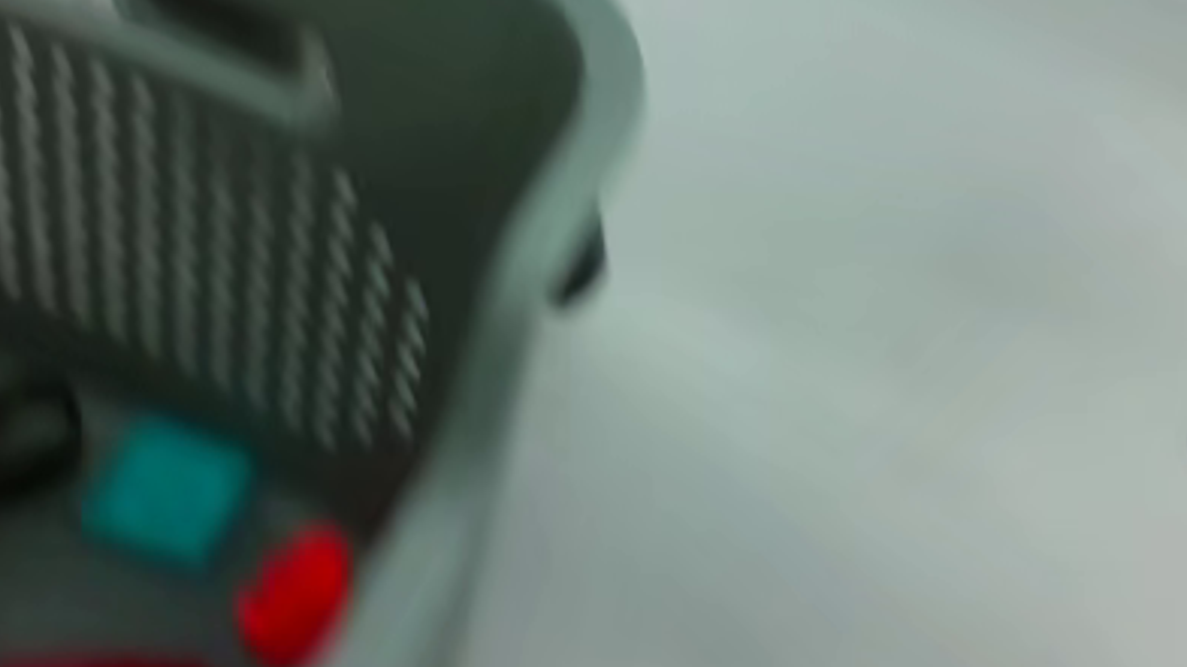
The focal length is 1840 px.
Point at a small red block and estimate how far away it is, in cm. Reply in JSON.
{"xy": [291, 608], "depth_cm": 41.5}
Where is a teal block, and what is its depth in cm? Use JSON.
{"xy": [170, 499], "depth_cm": 43.8}
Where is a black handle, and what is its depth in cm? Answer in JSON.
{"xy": [28, 427], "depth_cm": 44.6}
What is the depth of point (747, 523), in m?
0.464
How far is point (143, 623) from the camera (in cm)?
42.7
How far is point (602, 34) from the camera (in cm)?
29.7
